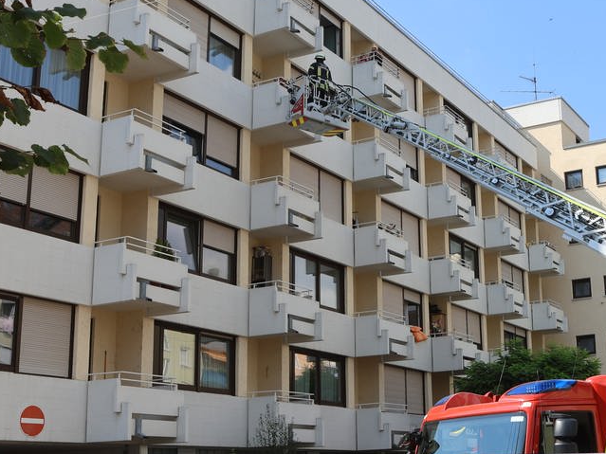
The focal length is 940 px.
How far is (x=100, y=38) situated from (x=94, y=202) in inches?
630

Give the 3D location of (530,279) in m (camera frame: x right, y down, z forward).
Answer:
(10.35, 2.36, 41.74)

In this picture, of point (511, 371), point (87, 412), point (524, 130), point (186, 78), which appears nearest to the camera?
point (87, 412)

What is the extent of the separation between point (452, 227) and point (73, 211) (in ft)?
56.6

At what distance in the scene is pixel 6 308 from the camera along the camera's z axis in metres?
19.3

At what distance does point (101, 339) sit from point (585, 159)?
1172 inches

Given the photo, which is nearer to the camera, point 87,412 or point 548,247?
point 87,412

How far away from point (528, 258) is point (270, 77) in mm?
17704

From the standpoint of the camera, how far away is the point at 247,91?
2623 cm

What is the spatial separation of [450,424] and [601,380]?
1.85 meters

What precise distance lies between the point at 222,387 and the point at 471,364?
32.7 feet

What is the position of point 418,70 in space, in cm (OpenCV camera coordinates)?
(436, -588, 3522)

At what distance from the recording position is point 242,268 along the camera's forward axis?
24.9m

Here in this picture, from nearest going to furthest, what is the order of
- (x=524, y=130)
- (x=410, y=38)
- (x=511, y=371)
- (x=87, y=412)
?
(x=87, y=412) < (x=511, y=371) < (x=410, y=38) < (x=524, y=130)

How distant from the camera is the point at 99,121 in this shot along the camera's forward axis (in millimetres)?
21591

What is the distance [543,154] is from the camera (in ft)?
150

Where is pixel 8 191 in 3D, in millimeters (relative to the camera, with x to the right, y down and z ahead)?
(-5687, -662, 19552)

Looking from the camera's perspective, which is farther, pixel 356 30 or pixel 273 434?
pixel 356 30

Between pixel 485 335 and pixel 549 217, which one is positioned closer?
pixel 549 217

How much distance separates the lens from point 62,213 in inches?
814

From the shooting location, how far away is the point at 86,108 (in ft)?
70.7

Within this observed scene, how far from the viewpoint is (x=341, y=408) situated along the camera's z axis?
89.0 ft

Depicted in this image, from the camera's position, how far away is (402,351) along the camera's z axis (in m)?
28.7
